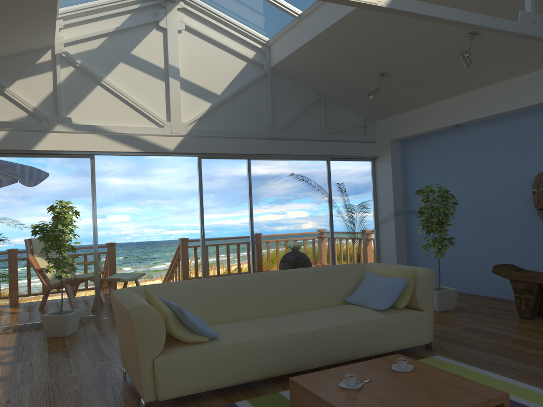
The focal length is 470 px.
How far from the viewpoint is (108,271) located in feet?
24.8

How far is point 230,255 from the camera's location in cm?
634

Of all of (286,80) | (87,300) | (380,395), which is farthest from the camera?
(286,80)

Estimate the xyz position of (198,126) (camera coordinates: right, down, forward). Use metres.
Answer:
(-0.97, -1.03, 6.25)

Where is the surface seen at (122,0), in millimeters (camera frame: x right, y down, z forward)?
(-1833, -2506, 5795)

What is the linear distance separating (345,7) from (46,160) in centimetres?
379

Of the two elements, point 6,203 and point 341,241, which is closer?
point 6,203

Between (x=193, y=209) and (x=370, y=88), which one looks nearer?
(x=370, y=88)

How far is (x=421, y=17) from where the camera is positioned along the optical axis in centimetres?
270

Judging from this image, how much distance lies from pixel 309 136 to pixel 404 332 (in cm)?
392

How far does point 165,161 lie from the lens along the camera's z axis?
1254cm

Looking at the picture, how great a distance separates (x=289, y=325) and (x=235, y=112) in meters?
3.86

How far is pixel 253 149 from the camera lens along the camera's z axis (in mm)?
6475

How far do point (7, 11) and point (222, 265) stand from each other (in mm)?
3706

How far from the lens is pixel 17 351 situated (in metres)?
4.31

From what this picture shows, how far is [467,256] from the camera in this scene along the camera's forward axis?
616cm

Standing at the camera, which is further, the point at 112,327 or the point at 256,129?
the point at 256,129

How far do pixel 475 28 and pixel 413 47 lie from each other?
2.48m

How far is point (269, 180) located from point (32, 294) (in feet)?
10.8

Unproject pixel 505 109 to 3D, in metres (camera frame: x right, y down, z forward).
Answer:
(2.68, -1.07, 5.37)

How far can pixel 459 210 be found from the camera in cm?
626

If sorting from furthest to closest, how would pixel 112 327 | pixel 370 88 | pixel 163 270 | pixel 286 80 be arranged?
pixel 163 270 > pixel 286 80 > pixel 370 88 > pixel 112 327

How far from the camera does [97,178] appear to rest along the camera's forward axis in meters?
11.9
